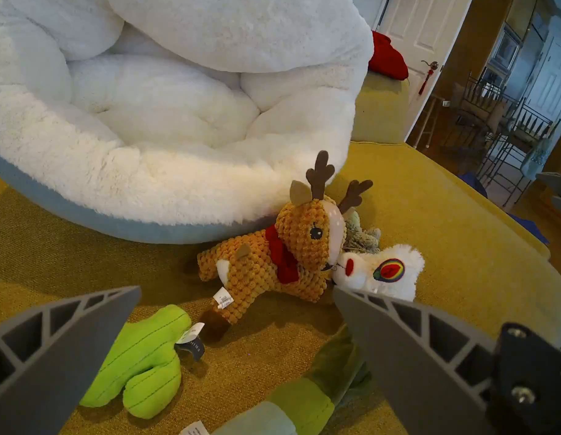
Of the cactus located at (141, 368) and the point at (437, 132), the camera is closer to the cactus located at (141, 368).
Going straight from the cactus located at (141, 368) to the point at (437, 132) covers 3734 mm.
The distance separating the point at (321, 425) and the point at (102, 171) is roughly 261 mm.
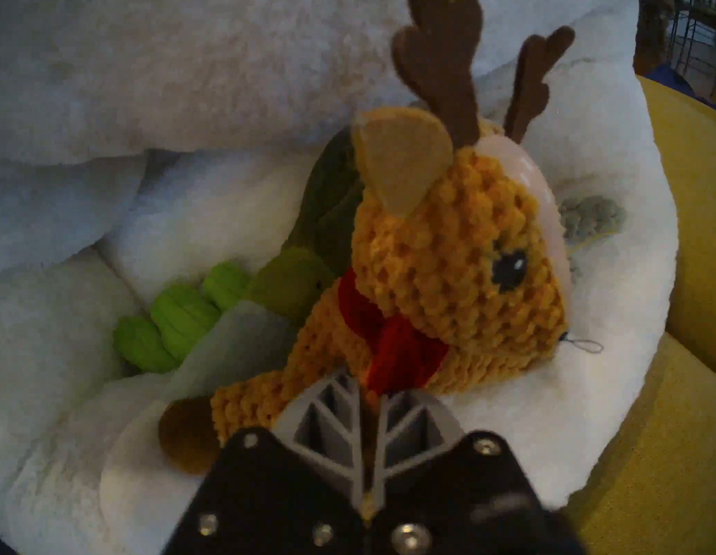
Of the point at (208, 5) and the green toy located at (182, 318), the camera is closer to the point at (208, 5).
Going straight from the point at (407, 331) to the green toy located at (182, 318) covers 169 mm.
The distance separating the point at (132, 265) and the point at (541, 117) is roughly 312 mm.
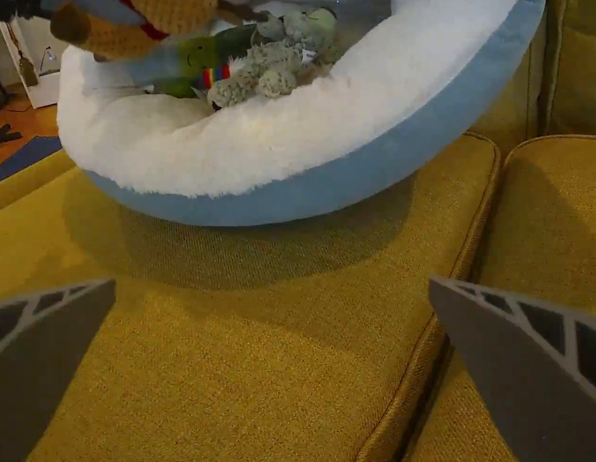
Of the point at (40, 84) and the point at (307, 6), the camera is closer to the point at (307, 6).
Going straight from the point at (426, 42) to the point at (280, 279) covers 202 mm.
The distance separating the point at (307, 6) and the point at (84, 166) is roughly 254 mm.
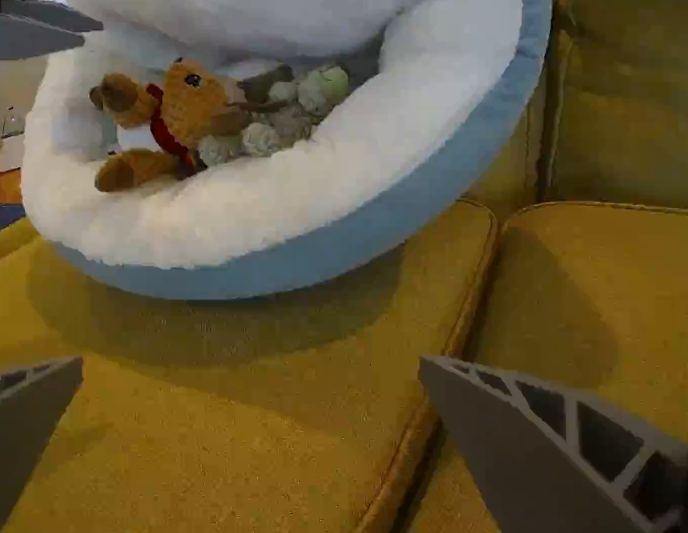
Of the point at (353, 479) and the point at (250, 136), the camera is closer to the point at (353, 479).
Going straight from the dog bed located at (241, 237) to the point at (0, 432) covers 237 mm.
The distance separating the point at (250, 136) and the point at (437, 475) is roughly 252 mm.
